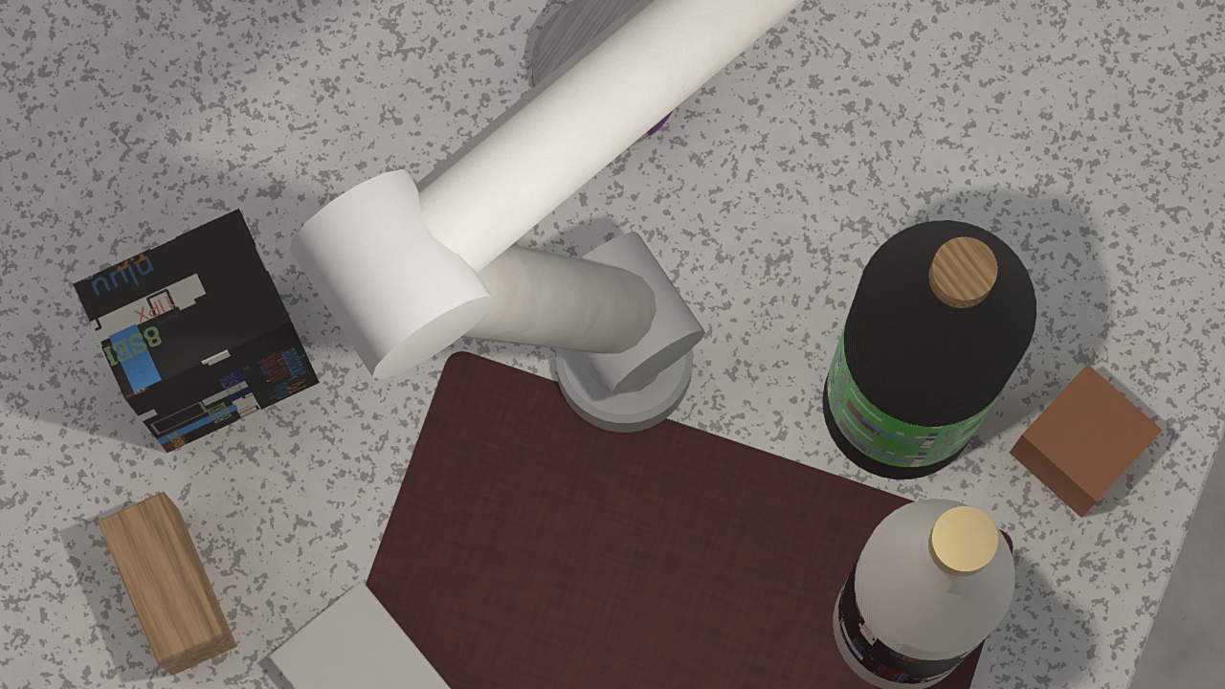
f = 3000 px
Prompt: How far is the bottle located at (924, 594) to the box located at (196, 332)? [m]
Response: 0.40 m or so.

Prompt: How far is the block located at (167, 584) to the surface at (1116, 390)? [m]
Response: 0.52 m or so.

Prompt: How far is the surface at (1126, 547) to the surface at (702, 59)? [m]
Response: 0.54 m or so.

